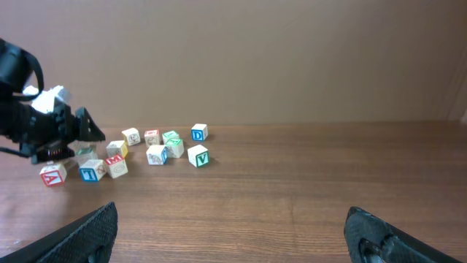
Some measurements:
Q1. For a person facing the camera, which one is on their left, the red-and-white block at (52, 172) or the pale whitish block at (174, 145)?
A1. The pale whitish block

Q2. Horizontally in the camera view, the space between the blue-edged cube at (200, 128) and the red-and-white block at (52, 172) lies on which side of the red-and-white block at (52, 172), right or left?
A2. Right

